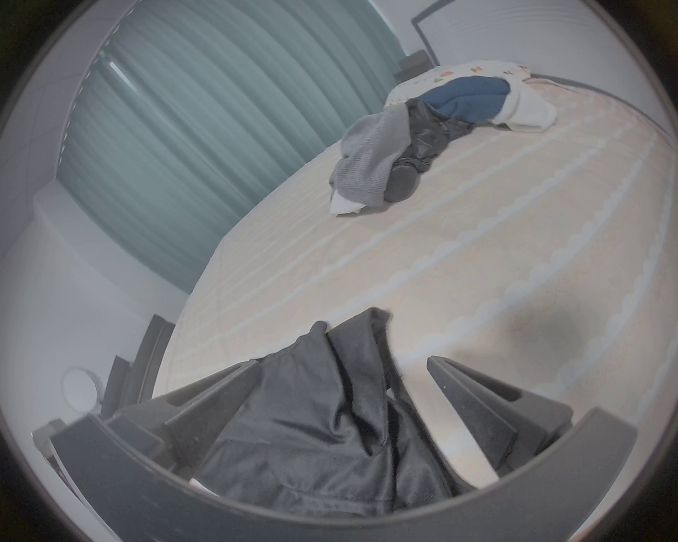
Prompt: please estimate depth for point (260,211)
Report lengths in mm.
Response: 977 mm, roughly.

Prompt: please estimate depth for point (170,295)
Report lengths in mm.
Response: 1772 mm, roughly.

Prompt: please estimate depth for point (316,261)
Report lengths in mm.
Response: 303 mm, roughly.

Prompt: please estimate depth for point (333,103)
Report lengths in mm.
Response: 1007 mm, roughly.

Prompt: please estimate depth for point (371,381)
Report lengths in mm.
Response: 131 mm, roughly.

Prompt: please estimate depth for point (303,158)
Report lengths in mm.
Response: 1253 mm, roughly.

